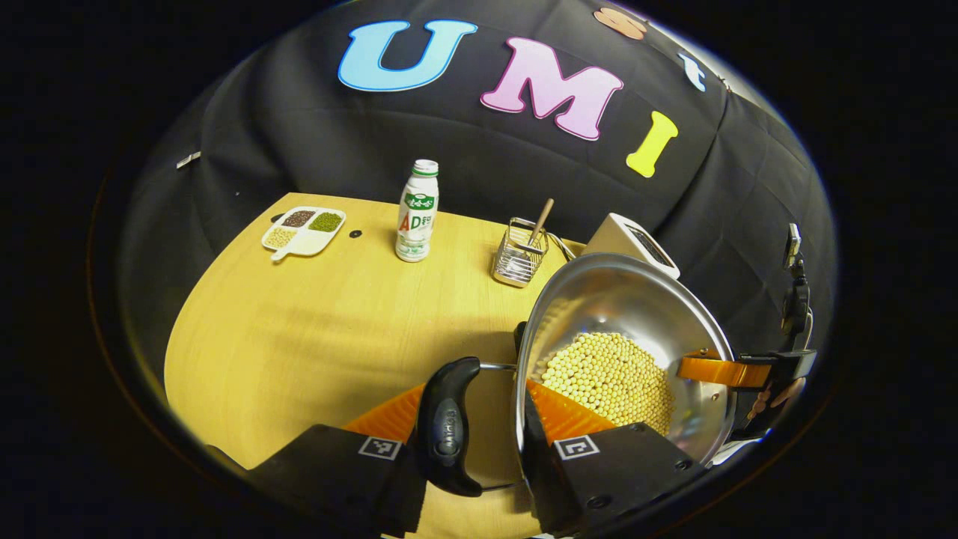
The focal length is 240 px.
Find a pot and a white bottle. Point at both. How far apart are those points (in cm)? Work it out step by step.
Pot: at (621, 329), depth ≈ 22.9 cm
White bottle: at (416, 213), depth ≈ 35.8 cm
Offset in the image plane ≈ 31.4 cm
Depth offset = 35.8 - 22.9 = 12.9 cm
Total distance = √(offset in the image plane² + depth offset²) = √(31.4² + 12.9²) = 33.9 cm
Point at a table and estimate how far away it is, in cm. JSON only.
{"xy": [299, 337], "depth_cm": 25.1}
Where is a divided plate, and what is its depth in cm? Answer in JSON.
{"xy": [303, 229], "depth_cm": 38.0}
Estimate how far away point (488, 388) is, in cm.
28.1
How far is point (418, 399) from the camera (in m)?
0.10
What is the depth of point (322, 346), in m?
0.26
